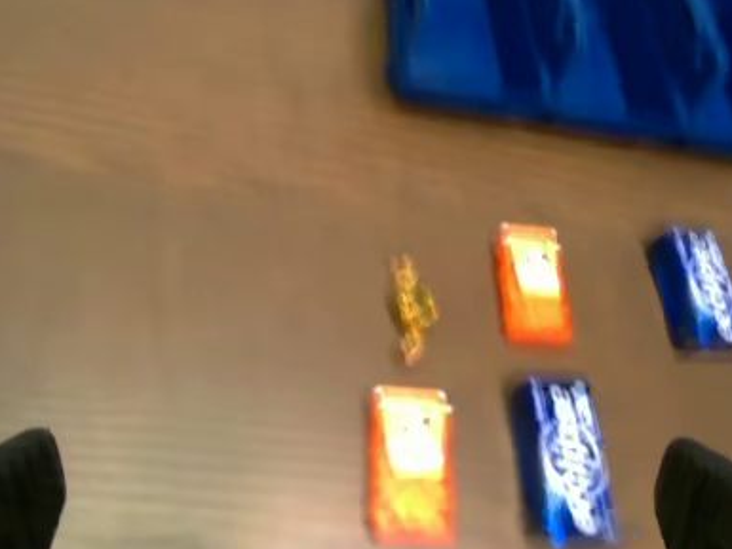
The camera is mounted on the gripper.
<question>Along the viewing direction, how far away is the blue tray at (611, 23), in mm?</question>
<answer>The camera is separated from the blue tray at (611, 23) by 478 millimeters.</answer>
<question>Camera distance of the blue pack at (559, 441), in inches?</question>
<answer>The blue pack at (559, 441) appears at a camera distance of 11.9 inches.</answer>
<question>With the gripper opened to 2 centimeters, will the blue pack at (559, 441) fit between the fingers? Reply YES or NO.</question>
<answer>NO</answer>
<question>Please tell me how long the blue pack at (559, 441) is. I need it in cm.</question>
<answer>Tip to tip, the blue pack at (559, 441) measures about 7.7 centimeters.</answer>
